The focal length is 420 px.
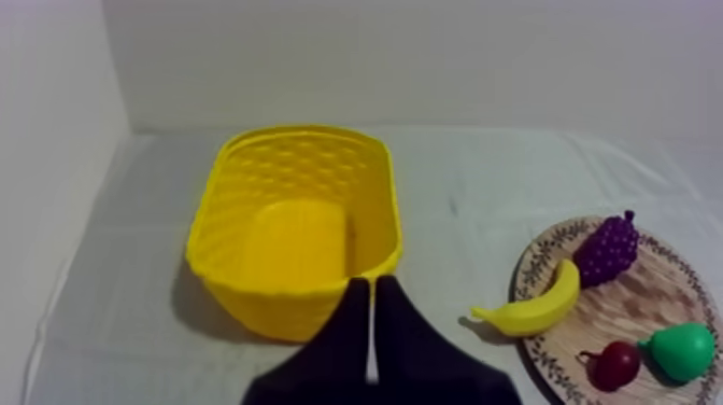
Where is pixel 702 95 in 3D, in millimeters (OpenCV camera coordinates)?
(757, -245, 669)

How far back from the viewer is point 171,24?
0.56 m

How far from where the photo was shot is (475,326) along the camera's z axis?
427mm

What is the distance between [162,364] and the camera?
37.3 centimetres

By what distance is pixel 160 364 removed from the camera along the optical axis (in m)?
0.37

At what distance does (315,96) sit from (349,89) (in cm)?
5.5

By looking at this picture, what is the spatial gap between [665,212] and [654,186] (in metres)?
0.07

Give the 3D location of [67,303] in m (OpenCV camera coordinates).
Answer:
(-0.363, 0.120, 0.410)

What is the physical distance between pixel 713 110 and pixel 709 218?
0.34m

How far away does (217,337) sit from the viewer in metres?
0.40

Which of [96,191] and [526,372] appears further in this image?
[96,191]

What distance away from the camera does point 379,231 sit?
0.43 meters

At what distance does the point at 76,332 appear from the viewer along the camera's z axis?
384 mm

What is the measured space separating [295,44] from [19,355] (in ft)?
1.88

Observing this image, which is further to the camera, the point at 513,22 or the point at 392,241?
the point at 513,22

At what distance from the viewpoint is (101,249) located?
474 millimetres

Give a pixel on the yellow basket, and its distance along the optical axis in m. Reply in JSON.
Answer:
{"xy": [292, 291], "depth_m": 0.319}

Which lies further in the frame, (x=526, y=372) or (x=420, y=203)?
(x=420, y=203)
